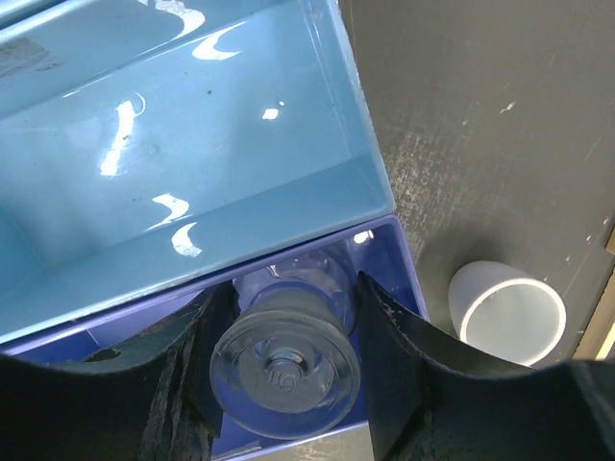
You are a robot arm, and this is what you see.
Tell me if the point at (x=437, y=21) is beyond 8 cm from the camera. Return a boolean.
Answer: true
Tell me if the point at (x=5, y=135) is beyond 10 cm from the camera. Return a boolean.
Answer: true
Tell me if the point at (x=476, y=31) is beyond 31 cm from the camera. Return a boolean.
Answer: false
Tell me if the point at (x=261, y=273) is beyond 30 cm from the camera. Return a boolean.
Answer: false
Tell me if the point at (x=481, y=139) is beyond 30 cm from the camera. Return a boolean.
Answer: false
